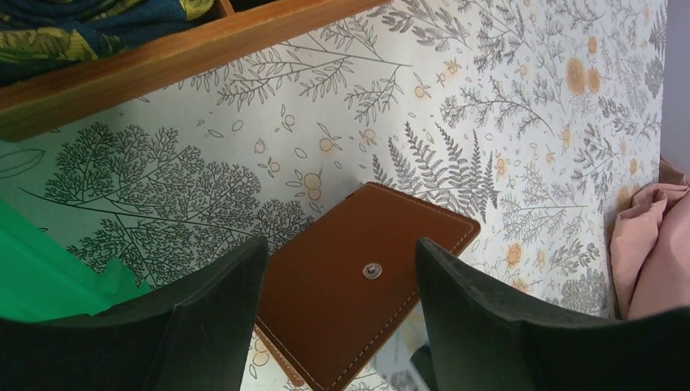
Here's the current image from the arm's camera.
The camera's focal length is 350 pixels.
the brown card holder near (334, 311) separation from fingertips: 28 mm
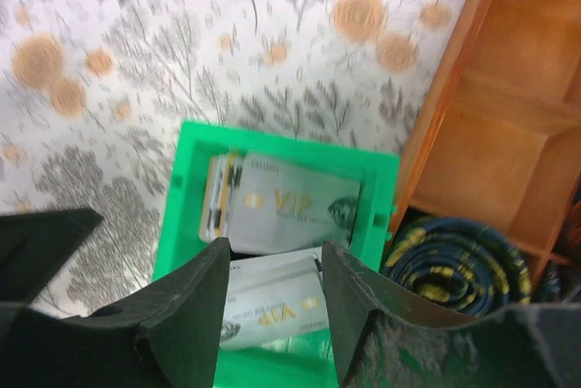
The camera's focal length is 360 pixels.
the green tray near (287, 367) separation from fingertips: 143 mm
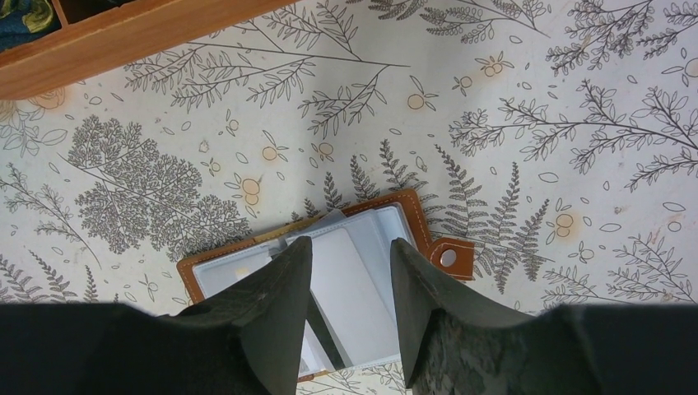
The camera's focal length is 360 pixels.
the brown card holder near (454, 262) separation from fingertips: 69 mm
